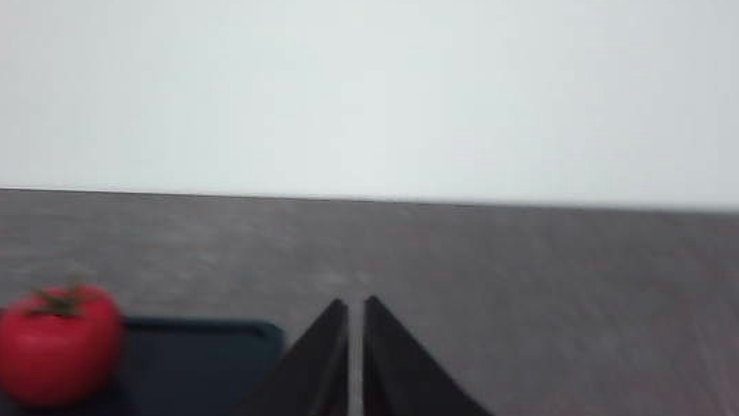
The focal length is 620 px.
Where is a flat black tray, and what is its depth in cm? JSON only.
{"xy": [197, 394], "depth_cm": 42.1}
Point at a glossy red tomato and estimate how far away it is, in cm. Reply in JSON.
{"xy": [54, 345], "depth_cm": 38.2}
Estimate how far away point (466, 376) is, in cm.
44.4
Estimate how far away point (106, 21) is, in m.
0.708
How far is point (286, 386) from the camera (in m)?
0.087
